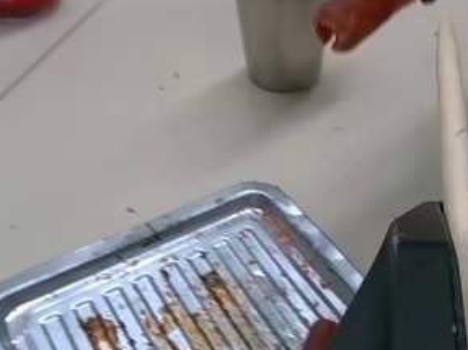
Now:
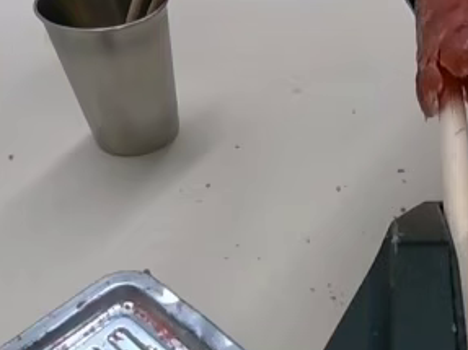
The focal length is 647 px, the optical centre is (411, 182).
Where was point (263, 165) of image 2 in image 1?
[390, 120]
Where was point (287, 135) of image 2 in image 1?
[416, 100]
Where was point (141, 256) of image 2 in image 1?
[273, 174]
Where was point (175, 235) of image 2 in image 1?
[305, 163]
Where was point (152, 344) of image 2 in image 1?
[273, 247]
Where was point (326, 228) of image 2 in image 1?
[440, 184]
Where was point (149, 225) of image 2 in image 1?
[283, 151]
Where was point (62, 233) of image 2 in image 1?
[210, 143]
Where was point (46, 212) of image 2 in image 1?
[198, 124]
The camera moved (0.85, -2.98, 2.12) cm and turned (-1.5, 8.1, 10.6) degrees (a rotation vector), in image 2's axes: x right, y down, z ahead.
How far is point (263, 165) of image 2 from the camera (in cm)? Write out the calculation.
Same point in image 1: (390, 120)
Lens distortion: small
Without the rotation = (390, 120) rotated by (1.5, -8.1, -10.6) degrees = (285, 115)
Shift in y = 115 - 165 = -50 px
Pixels from centre = 115 - 182 = -67 px
Depth = (focal length × move down - pixels from centre × move ahead) / shift = (647 × (-2.98) - (-67) × 2.12) / (-50) = (-1928.06 - (-142.04)) / (-50) = -1786.02 / (-50) = 35.7 cm
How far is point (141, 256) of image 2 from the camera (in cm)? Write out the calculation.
Same point in image 1: (273, 174)
Lens distortion: small
Without the rotation = (273, 174) rotated by (1.5, -8.1, -10.6) degrees = (174, 192)
Shift in y = 192 - 256 = -64 px
Pixels from centre = 192 - 182 = 10 px
Depth = (focal length × move down - pixels from centre × move ahead) / shift = (647 × (-2.98) - 10 × 2.12) / (-64) = (-1928.06 - 21.2) / (-64) = -1949.26 / (-64) = 30.5 cm
